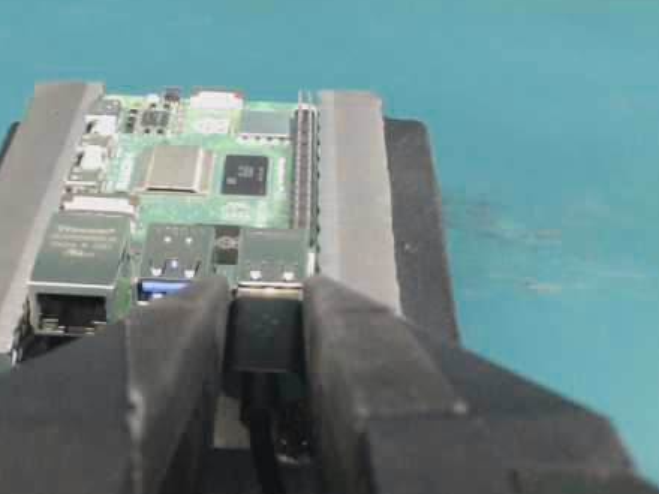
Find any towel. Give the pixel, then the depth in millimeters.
I can't tell, because I don't see any towel.
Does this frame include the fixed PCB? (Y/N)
Y.
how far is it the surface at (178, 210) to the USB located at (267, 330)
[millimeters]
29 millimeters.
